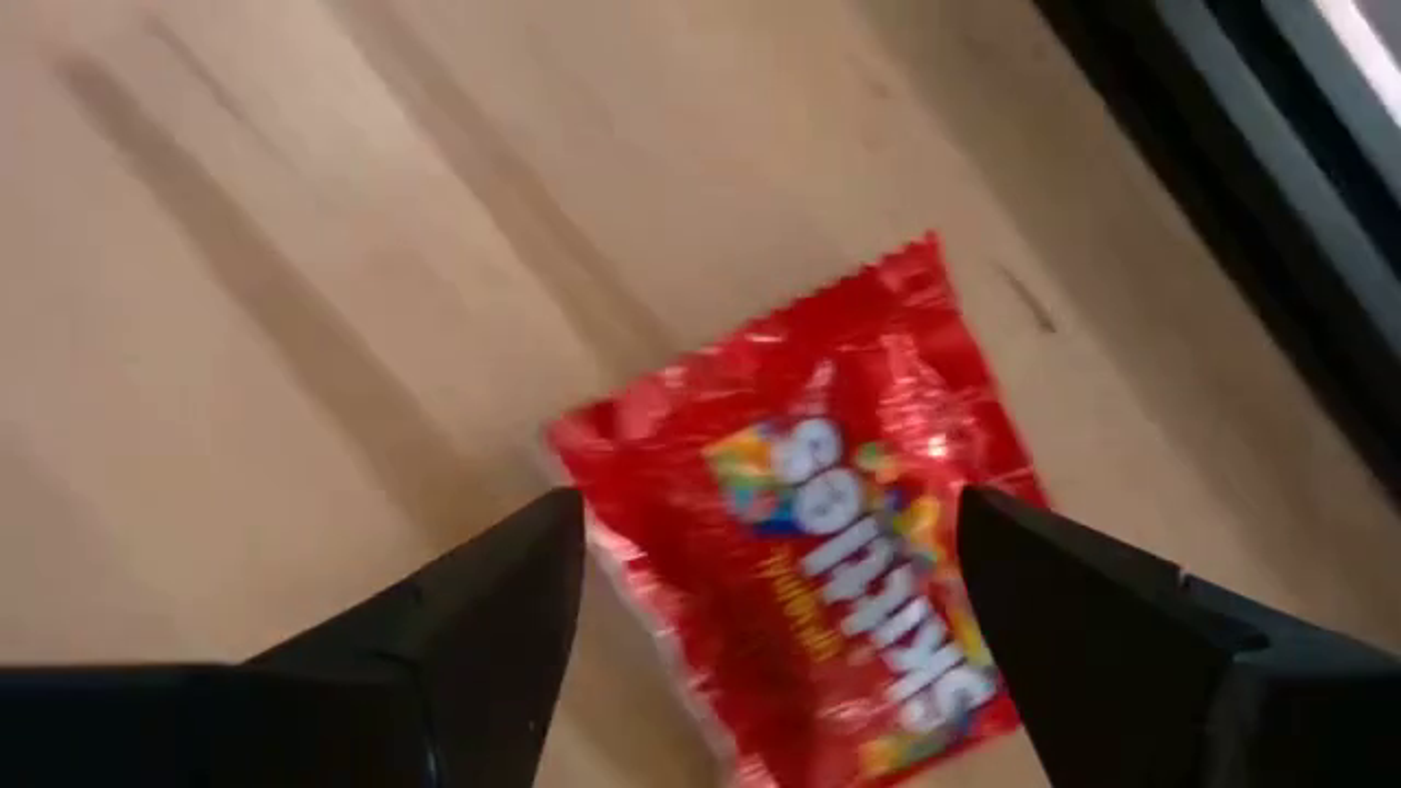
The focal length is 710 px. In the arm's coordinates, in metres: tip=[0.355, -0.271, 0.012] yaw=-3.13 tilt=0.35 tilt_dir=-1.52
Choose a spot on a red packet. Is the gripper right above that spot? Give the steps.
Red packet: at (771, 467)
Going straight down, the gripper lands at: (779, 508)
Gap right in the image: about -0.001 m
Gap up in the image: about 0.006 m
Image right, in the arm's axes = (cos(yaw), sin(yaw)) = (cos(-3.13), sin(-3.13)) = (-1.000, -0.012)
Image up, in the arm's axes = (-sin(yaw), cos(yaw)) = (0.012, -1.000)
Move = gap right * image right + gap up * image up = -0.001 * (-1.000, -0.012) + 0.006 * (0.012, -1.000) = (0.001, -0.006) m
Goal = tip + move = (0.355, -0.271) + (0.001, -0.006) = (0.356, -0.277) m
Length of the move = sqrt(0.001^2 + (-0.006)^2) = 0.006 m
Lined up (within 0.02 m)? 0.006 < 0.02, so yes
